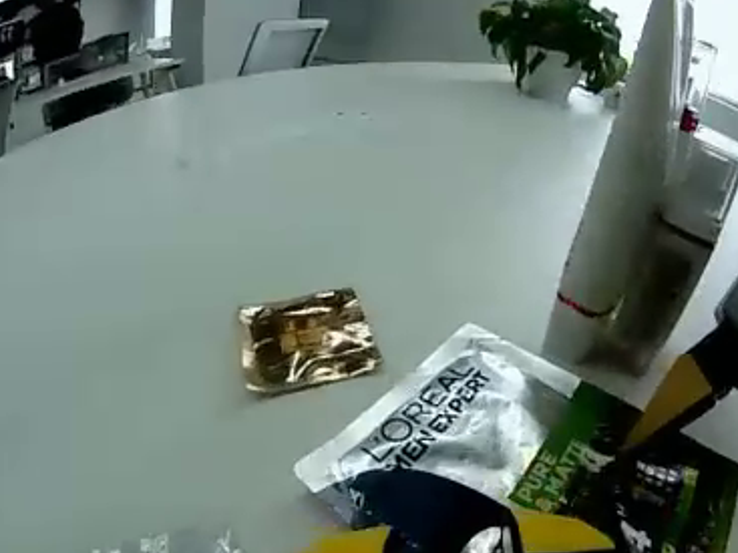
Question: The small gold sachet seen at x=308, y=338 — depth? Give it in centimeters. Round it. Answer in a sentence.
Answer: Seen from the camera, the small gold sachet seen at x=308, y=338 lies at a depth of 20 centimeters.

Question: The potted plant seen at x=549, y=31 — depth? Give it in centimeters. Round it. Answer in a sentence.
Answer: Seen from the camera, the potted plant seen at x=549, y=31 lies at a depth of 78 centimeters.

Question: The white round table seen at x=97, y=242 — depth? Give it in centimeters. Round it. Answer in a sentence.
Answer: Seen from the camera, the white round table seen at x=97, y=242 lies at a depth of 28 centimeters.

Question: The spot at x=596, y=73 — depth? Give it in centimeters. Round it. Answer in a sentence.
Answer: Seen from the camera, the spot at x=596, y=73 lies at a depth of 84 centimeters.

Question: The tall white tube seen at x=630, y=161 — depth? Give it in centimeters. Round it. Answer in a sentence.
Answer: Seen from the camera, the tall white tube seen at x=630, y=161 lies at a depth of 13 centimeters.

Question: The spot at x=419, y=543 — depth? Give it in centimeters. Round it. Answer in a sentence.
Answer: Seen from the camera, the spot at x=419, y=543 lies at a depth of 11 centimeters.

